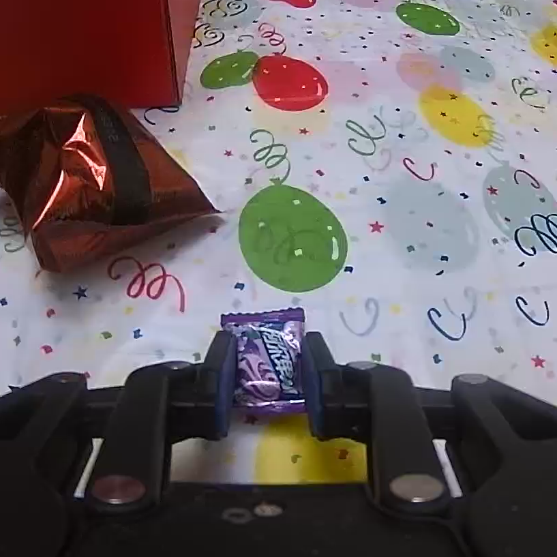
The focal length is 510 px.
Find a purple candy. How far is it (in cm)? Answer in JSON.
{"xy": [267, 356], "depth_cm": 14.1}
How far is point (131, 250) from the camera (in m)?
0.199
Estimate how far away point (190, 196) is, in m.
0.195
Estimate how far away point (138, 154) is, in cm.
18.1
